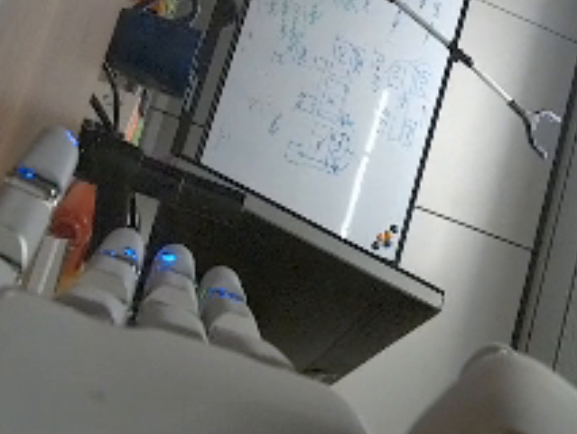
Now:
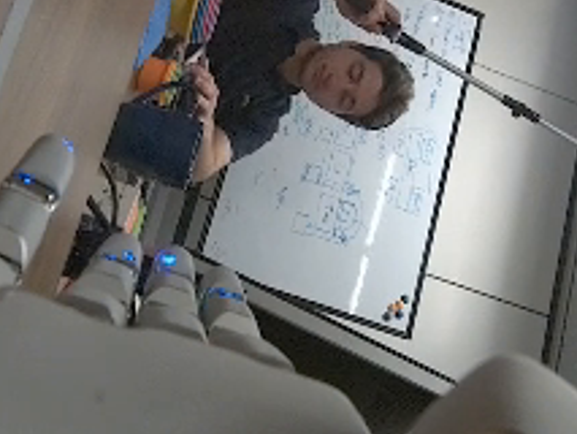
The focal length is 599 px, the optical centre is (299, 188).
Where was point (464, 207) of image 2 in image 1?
[455, 142]
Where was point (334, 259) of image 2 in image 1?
[326, 188]
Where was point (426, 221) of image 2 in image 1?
[418, 154]
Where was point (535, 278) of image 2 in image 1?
[521, 214]
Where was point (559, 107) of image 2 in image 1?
[555, 43]
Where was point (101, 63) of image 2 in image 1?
out of view
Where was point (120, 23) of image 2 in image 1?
out of view
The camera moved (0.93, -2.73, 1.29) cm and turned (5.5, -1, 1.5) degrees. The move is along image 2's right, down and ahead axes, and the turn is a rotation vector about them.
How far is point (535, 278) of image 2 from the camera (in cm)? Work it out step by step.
In image 1: (521, 214)
Lens distortion: small, but non-square pixels can throw off triangulation
Depth by eye ~ 252.2 cm
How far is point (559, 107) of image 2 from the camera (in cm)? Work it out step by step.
In image 1: (555, 43)
Lens distortion: small, but non-square pixels can throw off triangulation
Depth by eye ~ 266.9 cm
